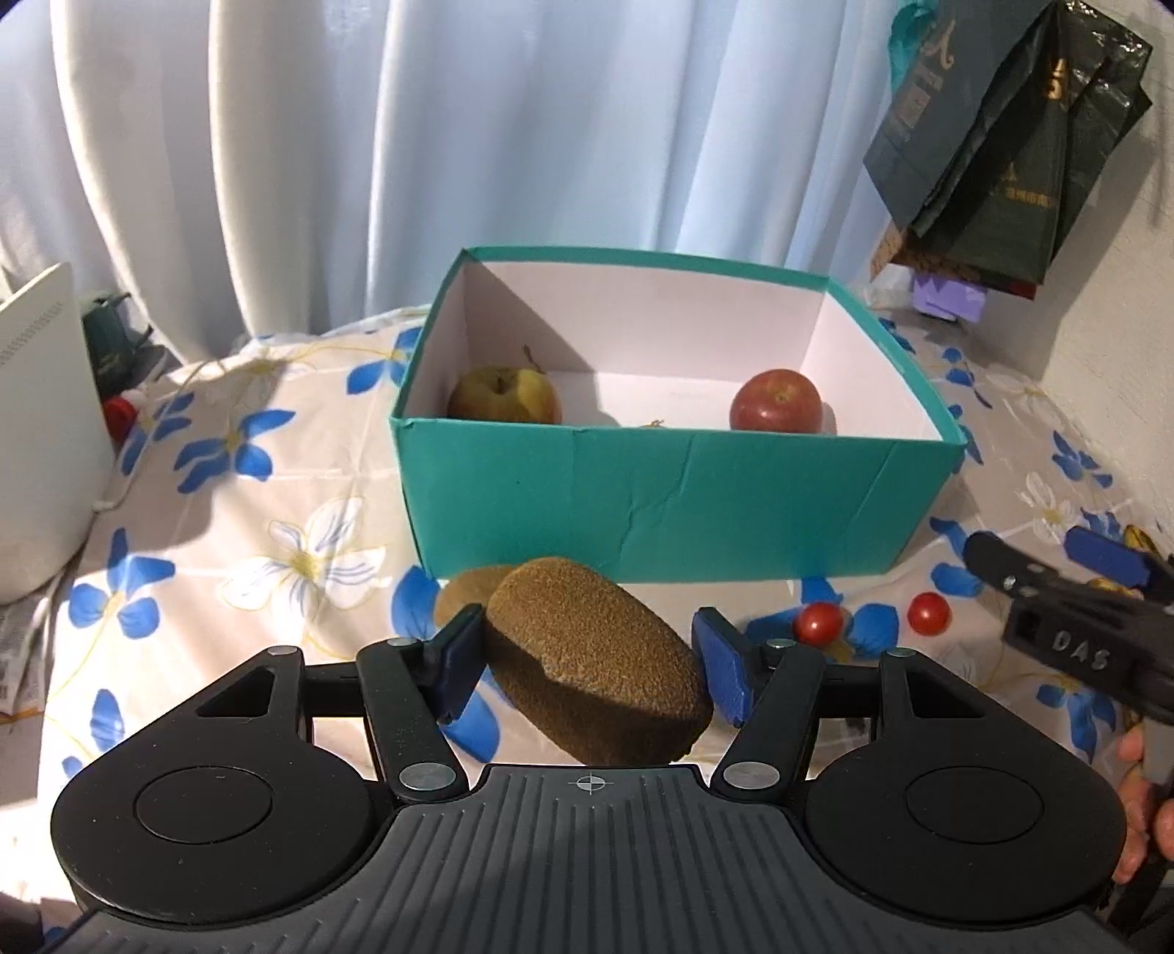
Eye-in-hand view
> Which way, leftward or rightward in the camera's view, must the red apple at (775, 402) be slid to knock into the yellow-green apple at (505, 394)?
leftward
> Is a rightward move in the image the correct choice for getting from the yellow-green apple at (505, 394) to the red apple at (775, 402)?
yes
> Consider two claims. First: the red apple at (775, 402) is farther from the lens than the fuzzy brown oval kiwi. Second: the fuzzy brown oval kiwi is farther from the lens than the red apple at (775, 402). Which one is correct, the second claim or the first claim?
the first claim
> Reading the photo row by row from the bottom, which of the fuzzy brown oval kiwi or the yellow-green apple at (505, 394) would you reach first?
the fuzzy brown oval kiwi
